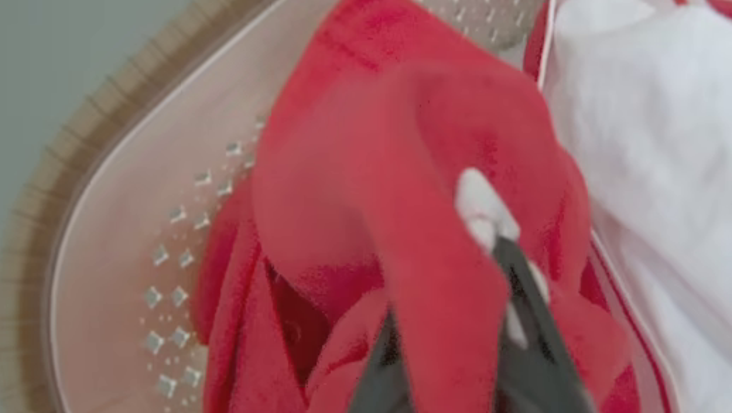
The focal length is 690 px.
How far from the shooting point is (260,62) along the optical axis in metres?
0.204

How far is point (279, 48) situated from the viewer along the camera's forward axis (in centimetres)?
20.3

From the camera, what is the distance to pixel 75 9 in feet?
1.109

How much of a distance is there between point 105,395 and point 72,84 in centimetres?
18.0

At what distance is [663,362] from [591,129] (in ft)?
0.202

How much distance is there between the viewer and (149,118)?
7.54 inches

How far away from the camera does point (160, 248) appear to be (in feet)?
0.745

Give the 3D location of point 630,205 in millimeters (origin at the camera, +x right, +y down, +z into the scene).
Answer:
(67, 0, 167)

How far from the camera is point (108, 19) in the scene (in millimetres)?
336

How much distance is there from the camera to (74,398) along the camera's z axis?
19.4 centimetres

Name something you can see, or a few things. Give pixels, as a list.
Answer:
- clothing [396,144]

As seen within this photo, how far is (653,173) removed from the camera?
0.165 m

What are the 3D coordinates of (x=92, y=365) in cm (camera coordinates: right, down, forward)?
(-7.5, 4.4, 20.3)
